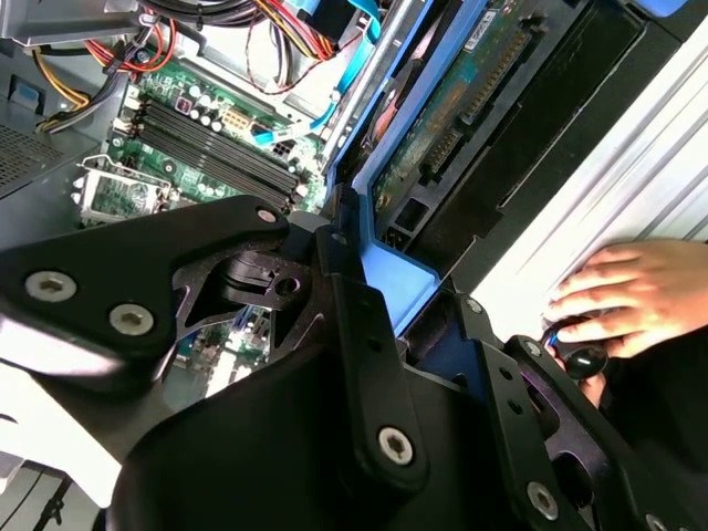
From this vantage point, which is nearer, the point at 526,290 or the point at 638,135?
the point at 638,135

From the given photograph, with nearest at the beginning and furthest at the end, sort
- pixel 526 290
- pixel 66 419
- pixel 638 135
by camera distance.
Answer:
pixel 66 419, pixel 638 135, pixel 526 290

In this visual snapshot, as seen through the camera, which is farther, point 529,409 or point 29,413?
point 529,409

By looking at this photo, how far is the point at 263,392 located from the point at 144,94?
1.105ft

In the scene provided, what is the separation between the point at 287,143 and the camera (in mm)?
352

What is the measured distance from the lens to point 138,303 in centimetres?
7.0

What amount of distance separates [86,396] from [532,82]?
0.394 ft

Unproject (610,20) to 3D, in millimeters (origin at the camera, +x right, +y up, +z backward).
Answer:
(62, 59, -105)

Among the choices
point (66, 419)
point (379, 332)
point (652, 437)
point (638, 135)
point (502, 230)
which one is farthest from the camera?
point (652, 437)

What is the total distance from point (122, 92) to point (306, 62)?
0.146 meters

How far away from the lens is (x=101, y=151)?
14.36 inches

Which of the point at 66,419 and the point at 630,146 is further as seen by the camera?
the point at 630,146

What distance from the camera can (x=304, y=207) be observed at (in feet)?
1.247

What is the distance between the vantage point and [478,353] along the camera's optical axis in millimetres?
102

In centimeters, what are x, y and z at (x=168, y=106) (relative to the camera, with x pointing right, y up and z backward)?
(-14.3, 12.2, -33.8)

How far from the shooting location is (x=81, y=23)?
236 mm

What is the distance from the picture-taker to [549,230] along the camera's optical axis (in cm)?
41.3

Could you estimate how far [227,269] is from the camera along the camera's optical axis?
10.5 centimetres

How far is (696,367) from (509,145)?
57.4 centimetres

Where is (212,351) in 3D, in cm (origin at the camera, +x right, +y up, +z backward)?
(-14.3, -9.0, -44.6)

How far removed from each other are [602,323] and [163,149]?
0.414 metres

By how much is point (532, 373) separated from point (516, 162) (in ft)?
0.190

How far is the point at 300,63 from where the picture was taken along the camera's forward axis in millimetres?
330
